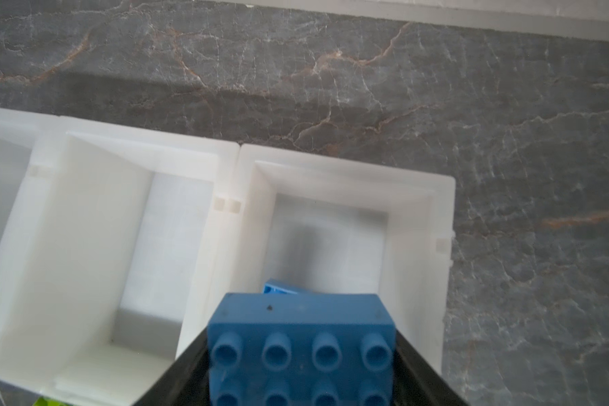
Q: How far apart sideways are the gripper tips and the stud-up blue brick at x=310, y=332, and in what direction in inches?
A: 0.1 inches to the right
